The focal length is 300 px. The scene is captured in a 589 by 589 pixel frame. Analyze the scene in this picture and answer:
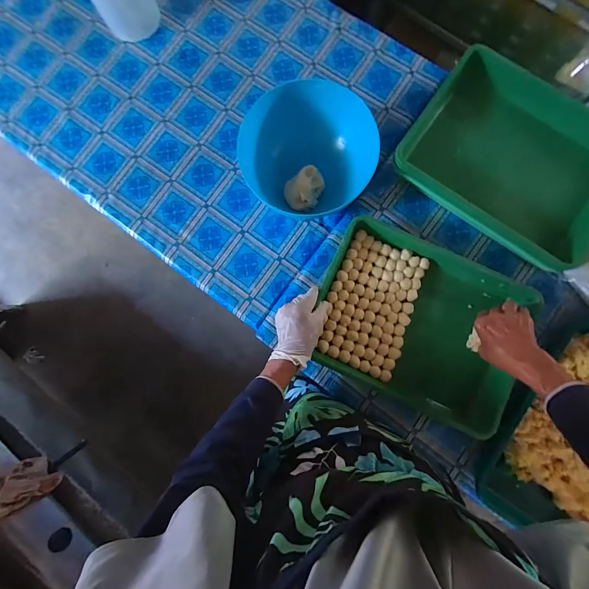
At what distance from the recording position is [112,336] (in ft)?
4.520

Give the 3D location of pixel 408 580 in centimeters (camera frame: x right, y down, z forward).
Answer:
(6.6, 16.6, 17.6)

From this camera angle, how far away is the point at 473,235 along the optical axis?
57.2 centimetres

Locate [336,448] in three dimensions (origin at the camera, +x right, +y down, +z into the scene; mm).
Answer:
(55, 202, 398)

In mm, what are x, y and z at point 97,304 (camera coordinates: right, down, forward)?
(-874, 46, 1345)

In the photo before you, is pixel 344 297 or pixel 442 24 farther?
pixel 442 24

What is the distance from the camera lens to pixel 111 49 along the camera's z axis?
25.87 inches

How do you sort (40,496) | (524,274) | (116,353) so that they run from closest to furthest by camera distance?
(524,274) < (40,496) < (116,353)

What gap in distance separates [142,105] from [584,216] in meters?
0.876

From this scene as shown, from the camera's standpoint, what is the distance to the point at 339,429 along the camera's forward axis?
1.398 ft

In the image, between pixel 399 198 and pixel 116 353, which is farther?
pixel 116 353

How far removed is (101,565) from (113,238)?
4.258 feet

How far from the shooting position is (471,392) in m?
0.518

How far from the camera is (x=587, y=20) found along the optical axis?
0.917m

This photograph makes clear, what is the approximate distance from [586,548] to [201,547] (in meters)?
0.278

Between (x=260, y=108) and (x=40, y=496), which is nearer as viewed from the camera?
(x=260, y=108)

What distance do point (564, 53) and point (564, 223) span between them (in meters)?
0.909

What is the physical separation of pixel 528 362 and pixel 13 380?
4.370 feet

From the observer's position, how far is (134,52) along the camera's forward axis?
2.152ft

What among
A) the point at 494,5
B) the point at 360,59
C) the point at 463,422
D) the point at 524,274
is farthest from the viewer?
the point at 494,5

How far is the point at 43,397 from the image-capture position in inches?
39.40

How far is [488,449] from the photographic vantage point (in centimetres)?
49.9

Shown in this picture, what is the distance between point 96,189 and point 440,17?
1278 mm
